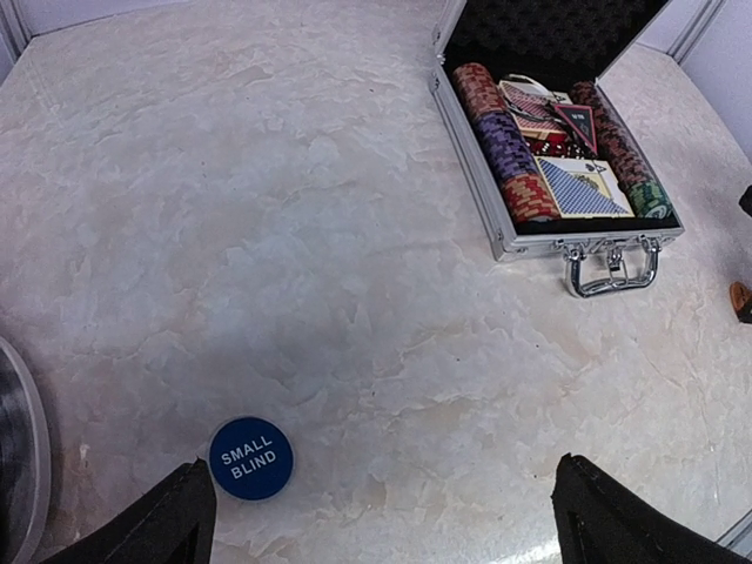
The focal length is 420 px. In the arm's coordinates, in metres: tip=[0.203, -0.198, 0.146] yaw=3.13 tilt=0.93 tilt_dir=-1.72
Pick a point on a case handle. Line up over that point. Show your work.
Case handle: pixel (617, 282)
Spot straight below the gripper: (336, 480)
Offset right in the image ≈ 0.220 m
Offset up in the image ≈ 0.133 m
Image right, in the arm's axes = (cos(yaw), sin(yaw)) = (cos(3.13), sin(3.13)) = (-1.000, 0.012)
Image up, in the arm's axes = (-sin(yaw), cos(yaw)) = (-0.012, -1.000)
Move = offset right × image right + offset up × image up = 0.220 × (-1.000, 0.012) + 0.133 × (-0.012, -1.000) = (-0.222, -0.130) m
New position = tip + move = (0.203, -0.198) + (-0.222, -0.130) = (-0.019, -0.328) m
Distance to move = √((-0.222)² + (-0.130)²) = 0.257 m
Lined up already (within 0.02 m)? 0.257 ≥ 0.02, so no
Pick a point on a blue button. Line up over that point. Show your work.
Blue button: pixel (249, 451)
Spot straight below the gripper: (336, 480)
Offset right in the image ≈ -0.050 m
Offset up in the image ≈ 0.014 m
Image right, in the arm's axes = (cos(yaw), sin(yaw)) = (cos(3.13), sin(3.13)) = (-1.000, 0.012)
Image up, in the arm's axes = (-sin(yaw), cos(yaw)) = (-0.012, -1.000)
Move = offset right × image right + offset up × image up = -0.050 × (-1.000, 0.012) + 0.014 × (-0.012, -1.000) = (0.050, -0.015) m
New position = tip + move = (0.203, -0.198) + (0.050, -0.015) = (0.253, -0.213) m
Distance to move = √(0.050² + (-0.015)²) = 0.052 m
Lined up already (within 0.02 m)? 0.052 ≥ 0.02, so no
